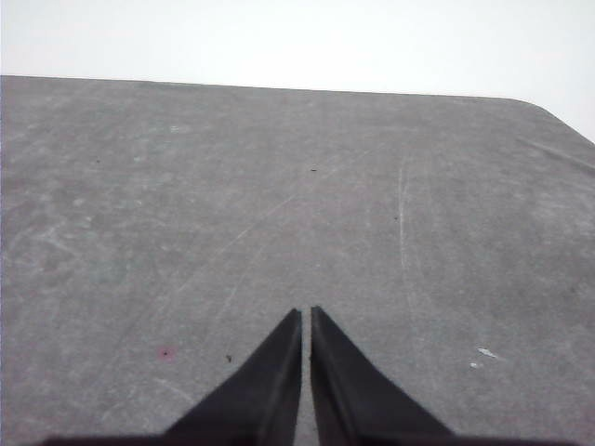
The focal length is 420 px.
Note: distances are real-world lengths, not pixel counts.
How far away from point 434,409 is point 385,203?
0.214 metres

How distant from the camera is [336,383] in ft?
0.269

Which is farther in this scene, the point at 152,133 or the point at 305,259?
the point at 152,133

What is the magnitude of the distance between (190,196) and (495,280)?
272 millimetres

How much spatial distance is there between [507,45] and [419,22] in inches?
5.67

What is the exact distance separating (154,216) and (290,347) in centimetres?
29.8

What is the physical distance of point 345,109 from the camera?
0.625 metres

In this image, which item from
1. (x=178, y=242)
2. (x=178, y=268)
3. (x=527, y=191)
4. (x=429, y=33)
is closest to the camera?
(x=178, y=268)

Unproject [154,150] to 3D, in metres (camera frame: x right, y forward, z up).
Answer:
(-0.169, 0.473, 0.081)

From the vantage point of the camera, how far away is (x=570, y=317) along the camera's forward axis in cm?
29.2

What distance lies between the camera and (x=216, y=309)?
10.96 inches

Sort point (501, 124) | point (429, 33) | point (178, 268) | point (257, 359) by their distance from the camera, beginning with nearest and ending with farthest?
point (257, 359) < point (178, 268) < point (501, 124) < point (429, 33)

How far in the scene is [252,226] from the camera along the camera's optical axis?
36.0cm

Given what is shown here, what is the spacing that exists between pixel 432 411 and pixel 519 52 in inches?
24.74

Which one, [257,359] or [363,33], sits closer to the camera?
[257,359]

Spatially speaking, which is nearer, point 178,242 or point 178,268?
point 178,268

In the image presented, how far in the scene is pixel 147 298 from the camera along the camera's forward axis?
0.284 metres

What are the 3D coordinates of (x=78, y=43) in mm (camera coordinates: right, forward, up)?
(-352, 654, 277)

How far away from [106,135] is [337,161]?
0.274 metres

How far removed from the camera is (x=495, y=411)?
0.753ft

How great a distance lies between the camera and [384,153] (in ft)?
1.638

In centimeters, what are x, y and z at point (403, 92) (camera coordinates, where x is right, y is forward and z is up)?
(16.1, 69.9, 21.5)

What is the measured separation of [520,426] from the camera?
0.222m
